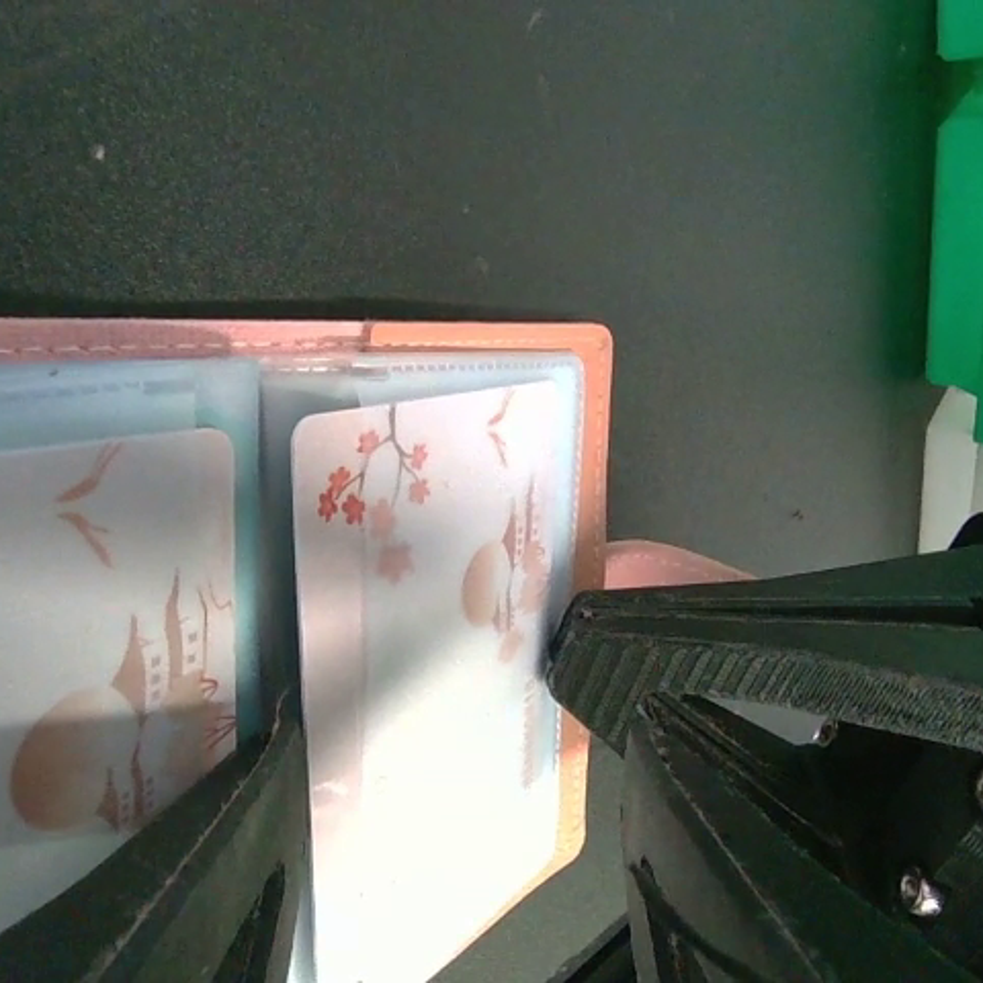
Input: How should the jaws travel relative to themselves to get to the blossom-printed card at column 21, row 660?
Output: Shift 3.5 cm left, 3.2 cm up and 2.0 cm back.
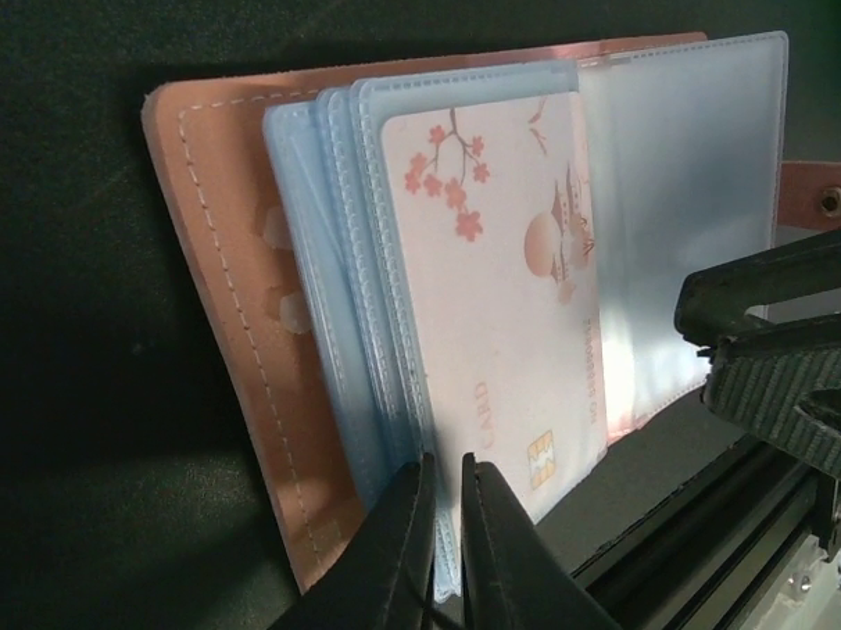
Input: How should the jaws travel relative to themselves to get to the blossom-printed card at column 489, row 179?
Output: Shift 0.6 cm right, 5.0 cm up and 2.1 cm forward.
